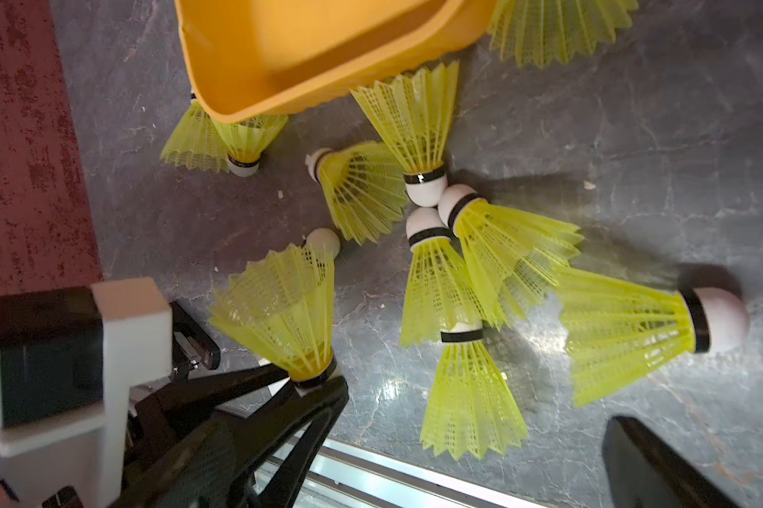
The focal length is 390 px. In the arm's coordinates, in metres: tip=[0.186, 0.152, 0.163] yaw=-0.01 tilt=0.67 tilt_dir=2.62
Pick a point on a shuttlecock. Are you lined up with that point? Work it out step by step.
Shuttlecock: pixel (281, 315)
Where the gripper would land, going straight down: (576, 280)
Offset right in the picture ~ -0.110 m
Offset up in the picture ~ -0.008 m
Picture right, in the arm's axes = (cos(yaw), sin(yaw)) = (cos(-0.01), sin(-0.01)) = (1.000, -0.010)
Picture up, in the arm's axes = (-sin(yaw), cos(yaw)) = (0.010, 1.000)
Move = offset right * picture right + offset up * picture up = -0.110 * (1.000, -0.010) + (-0.008) * (0.010, 1.000) = (-0.110, -0.007) m
Target = tip + move = (0.186, 0.152) + (-0.110, -0.007) = (0.076, 0.145) m
Distance to move = sqrt((-0.110)**2 + (-0.007)**2) = 0.110 m
Lined up (within 0.02 m)? 0.110 >= 0.02, so no
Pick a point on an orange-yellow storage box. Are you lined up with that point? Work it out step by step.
Orange-yellow storage box: pixel (348, 84)
Where the gripper would land, going straight down: (576, 280)
Offset right in the picture ~ -0.120 m
Offset up in the picture ~ 0.103 m
Picture right, in the arm's axes = (cos(yaw), sin(yaw)) = (cos(-0.01), sin(-0.01)) = (1.000, -0.010)
Picture up, in the arm's axes = (-sin(yaw), cos(yaw)) = (0.010, 1.000)
Move = offset right * picture right + offset up * picture up = -0.120 * (1.000, -0.010) + 0.103 * (0.010, 1.000) = (-0.119, 0.104) m
Target = tip + move = (0.186, 0.152) + (-0.119, 0.104) = (0.067, 0.256) m
Distance to move = sqrt((-0.119)**2 + 0.104**2) = 0.158 m
Lined up (within 0.02 m)? 0.158 >= 0.02, so no
